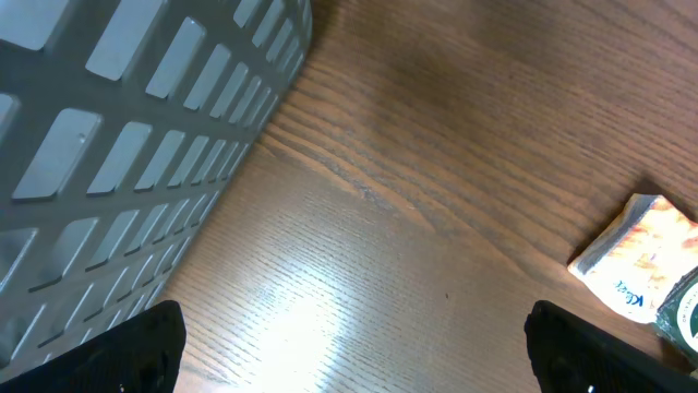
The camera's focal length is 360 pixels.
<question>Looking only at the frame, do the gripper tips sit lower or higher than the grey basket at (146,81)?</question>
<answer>The gripper tips are lower in the frame.</answer>
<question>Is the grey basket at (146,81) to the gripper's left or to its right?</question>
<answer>With the gripper as reference, the grey basket sits to the left.</answer>
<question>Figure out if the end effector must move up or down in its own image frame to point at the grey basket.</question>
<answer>In the gripper's camera frame, the direction toward the grey basket is up.</answer>
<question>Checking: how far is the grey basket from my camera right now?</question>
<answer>In camera coordinates, the grey basket has a depth of 0.10m.</answer>
